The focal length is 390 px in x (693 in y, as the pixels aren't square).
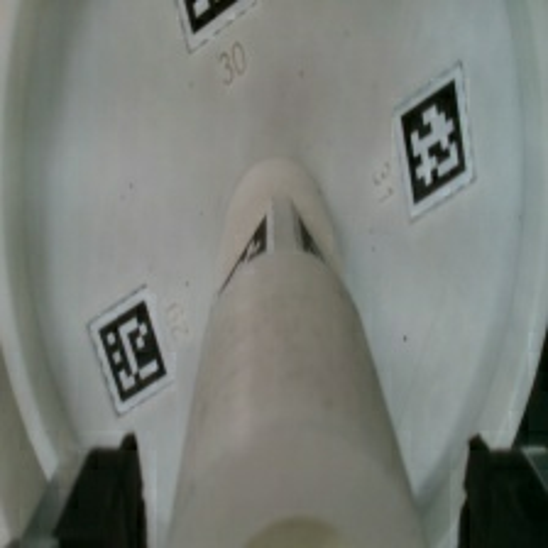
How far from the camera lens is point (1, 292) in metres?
0.14

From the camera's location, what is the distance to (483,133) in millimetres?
141

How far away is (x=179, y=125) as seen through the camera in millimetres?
137

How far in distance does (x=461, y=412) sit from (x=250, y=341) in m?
0.13

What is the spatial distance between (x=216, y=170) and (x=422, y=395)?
0.321 ft

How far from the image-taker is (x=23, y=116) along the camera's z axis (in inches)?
5.19

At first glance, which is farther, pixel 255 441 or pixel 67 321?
pixel 67 321

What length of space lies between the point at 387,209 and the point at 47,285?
0.13 m

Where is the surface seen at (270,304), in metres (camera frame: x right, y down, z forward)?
(-0.001, 0.004, 0.072)

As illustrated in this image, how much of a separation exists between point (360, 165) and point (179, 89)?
66 millimetres

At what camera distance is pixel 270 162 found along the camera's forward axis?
14.0 cm

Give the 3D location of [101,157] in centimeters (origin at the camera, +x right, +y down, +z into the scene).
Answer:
(-6.2, -2.2, 13.7)

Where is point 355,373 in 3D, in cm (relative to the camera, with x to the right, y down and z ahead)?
(1.3, 1.0, 6.5)

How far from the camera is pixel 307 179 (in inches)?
5.53

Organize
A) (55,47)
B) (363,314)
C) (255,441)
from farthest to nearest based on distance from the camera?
(363,314) → (55,47) → (255,441)

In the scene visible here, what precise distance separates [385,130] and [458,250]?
40mm

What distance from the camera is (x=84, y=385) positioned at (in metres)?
0.15

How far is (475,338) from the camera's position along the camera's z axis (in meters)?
0.16

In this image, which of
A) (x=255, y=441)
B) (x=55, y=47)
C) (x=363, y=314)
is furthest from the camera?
(x=363, y=314)

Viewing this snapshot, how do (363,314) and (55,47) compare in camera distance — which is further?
(363,314)

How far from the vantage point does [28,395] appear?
5.64 inches

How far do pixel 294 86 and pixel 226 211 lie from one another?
3.5 cm

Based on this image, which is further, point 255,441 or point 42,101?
point 42,101
